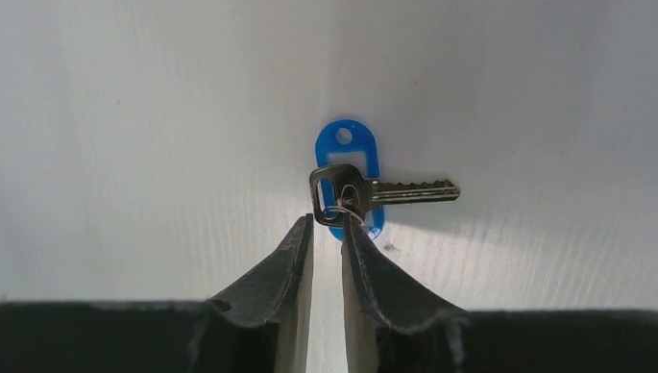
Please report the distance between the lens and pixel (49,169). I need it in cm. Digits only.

20.2

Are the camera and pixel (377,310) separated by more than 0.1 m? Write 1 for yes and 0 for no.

0

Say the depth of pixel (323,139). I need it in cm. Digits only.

15.4

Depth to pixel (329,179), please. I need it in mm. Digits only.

155

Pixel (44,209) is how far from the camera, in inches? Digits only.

8.4

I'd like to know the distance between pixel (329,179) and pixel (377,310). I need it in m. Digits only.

0.085

